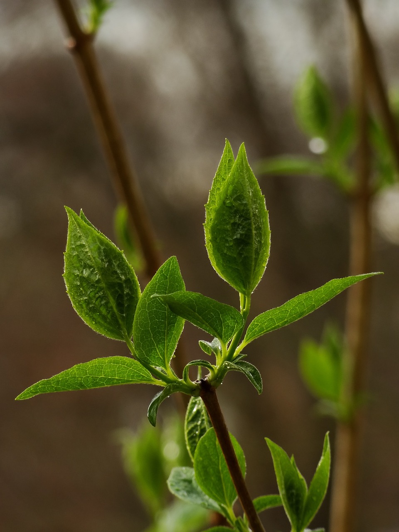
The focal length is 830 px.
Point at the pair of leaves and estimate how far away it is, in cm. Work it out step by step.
Position in the image: (237, 223)
Opposite edges: (226, 140), (243, 294)
Apparent size = sqrt((243 - 226)^2 + (294 - 140)^2) = 155 px
Actual size ≈ 3.1 cm
Depth = focal length * actual size / apparent size = 830 * 3.1 / 155 = 16.6 cm
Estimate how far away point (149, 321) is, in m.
0.166
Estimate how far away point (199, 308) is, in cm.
16.0
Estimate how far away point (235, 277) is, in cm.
17.0
